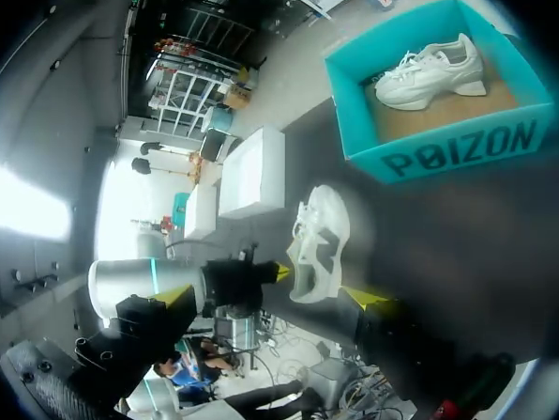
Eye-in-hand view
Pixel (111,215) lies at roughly three hundred nineteen centimetres from the camera.
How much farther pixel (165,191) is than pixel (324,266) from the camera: three hundred sixty-two centimetres.
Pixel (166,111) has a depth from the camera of three hundred seventy-six centimetres.
